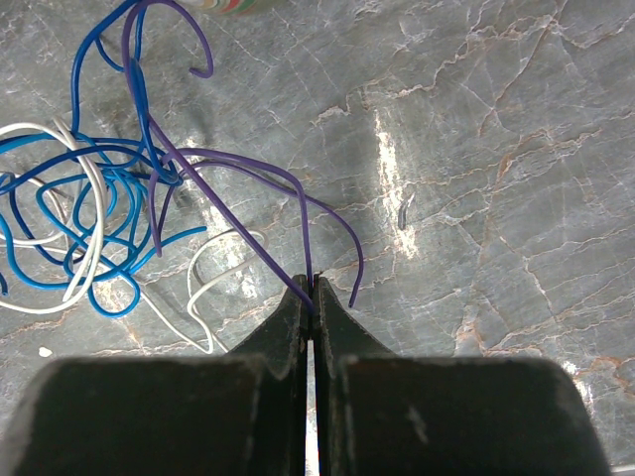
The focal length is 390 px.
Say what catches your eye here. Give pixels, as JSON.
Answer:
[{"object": "purple cable", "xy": [236, 158]}]

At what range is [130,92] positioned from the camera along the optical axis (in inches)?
6.19

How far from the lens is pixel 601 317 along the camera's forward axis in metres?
0.18

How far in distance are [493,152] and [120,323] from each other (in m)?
0.20

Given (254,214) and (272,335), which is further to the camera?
(254,214)

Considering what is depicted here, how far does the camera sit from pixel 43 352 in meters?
0.21

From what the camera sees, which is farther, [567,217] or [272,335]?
[567,217]

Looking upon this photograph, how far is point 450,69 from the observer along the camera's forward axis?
0.15m

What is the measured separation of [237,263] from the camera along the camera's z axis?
0.601ft

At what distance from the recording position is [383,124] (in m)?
0.16

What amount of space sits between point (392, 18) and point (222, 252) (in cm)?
12.0

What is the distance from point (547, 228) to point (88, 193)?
20.6 cm

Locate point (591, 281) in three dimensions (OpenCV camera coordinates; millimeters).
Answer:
(128, 20, 178)

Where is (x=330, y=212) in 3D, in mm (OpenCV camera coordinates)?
(7, -11, 171)

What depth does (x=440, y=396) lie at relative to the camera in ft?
0.10

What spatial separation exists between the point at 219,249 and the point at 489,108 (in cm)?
13.0

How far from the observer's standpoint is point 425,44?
0.15 metres

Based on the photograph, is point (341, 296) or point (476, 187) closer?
point (476, 187)
